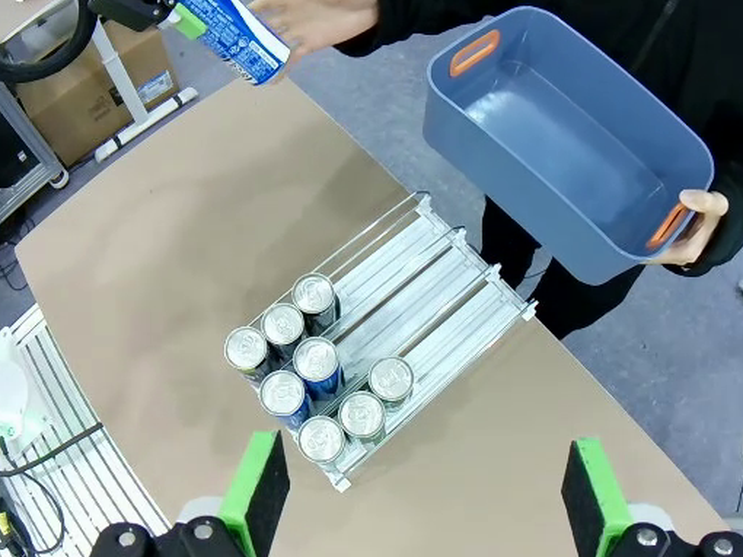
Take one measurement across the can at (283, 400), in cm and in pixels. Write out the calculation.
Physical span ≈ 5.0 cm
Edge pixels: (271, 413), (302, 382)
Apparent span = √((302 - 271)² + (413 - 382)²) = 44 px
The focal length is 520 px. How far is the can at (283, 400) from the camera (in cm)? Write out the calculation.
Distance = focal length × physical span / apparent span = 520 × 5.0 / 44 = 59.1 cm
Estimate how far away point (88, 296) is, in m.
0.727
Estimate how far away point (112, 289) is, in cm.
73.4
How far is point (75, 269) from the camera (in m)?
0.739
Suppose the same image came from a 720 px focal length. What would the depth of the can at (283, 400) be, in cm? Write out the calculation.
Distance = focal length × physical span / apparent span = 720 × 5.0 / 44 = 81.8 cm
